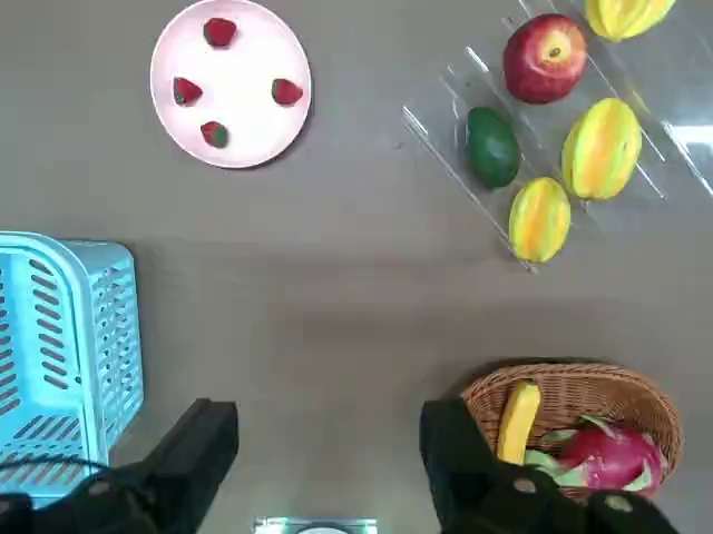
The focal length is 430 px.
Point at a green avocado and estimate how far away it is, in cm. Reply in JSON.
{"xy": [491, 145], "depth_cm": 48.9}
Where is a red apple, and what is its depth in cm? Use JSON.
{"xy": [546, 52], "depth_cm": 40.0}
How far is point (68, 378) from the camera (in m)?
0.634
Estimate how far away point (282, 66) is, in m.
0.539
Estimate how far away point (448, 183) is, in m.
0.582
